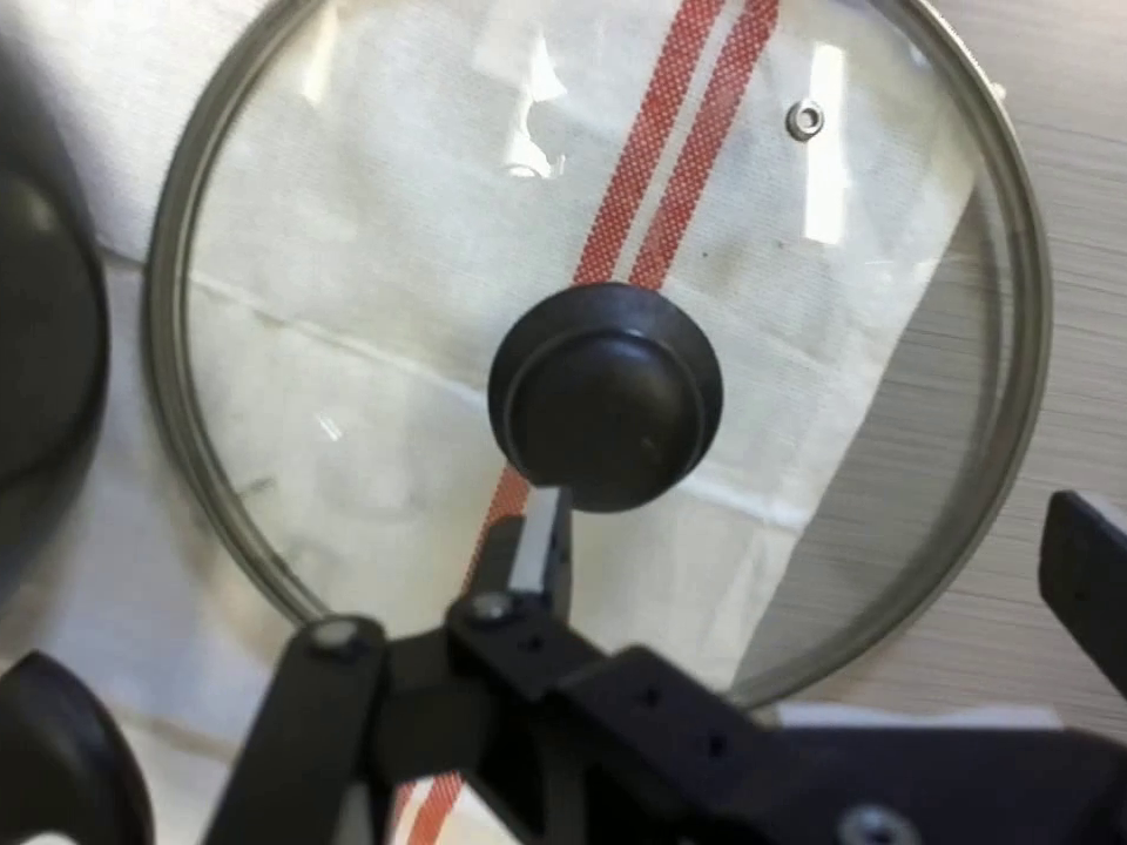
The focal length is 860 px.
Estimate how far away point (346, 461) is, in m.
0.261
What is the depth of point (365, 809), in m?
0.088
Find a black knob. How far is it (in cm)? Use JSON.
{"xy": [607, 393], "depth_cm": 19.4}
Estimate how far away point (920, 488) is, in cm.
27.0
